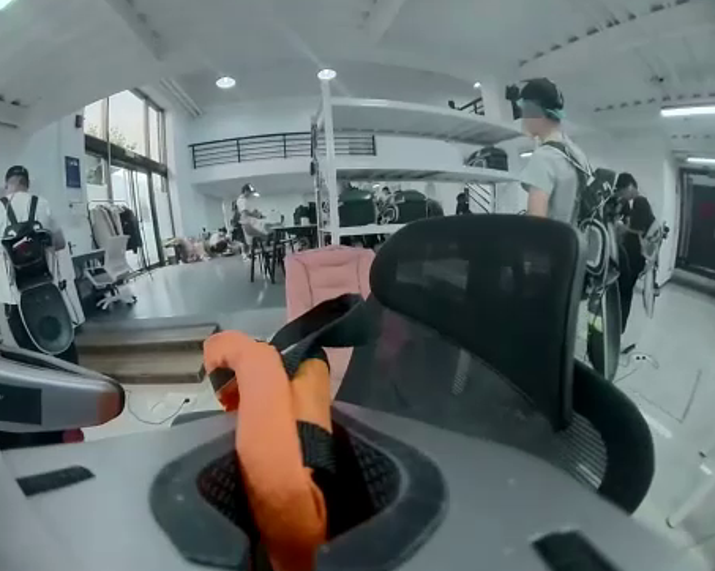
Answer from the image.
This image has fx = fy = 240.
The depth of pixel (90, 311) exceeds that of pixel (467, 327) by 150 cm.
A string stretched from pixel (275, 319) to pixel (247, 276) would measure 155 cm.
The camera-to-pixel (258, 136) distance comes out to 588 cm.
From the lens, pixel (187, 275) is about 358 cm away.
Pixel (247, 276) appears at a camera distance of 335 cm.
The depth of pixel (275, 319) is 216 cm.
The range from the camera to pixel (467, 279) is 31 cm.
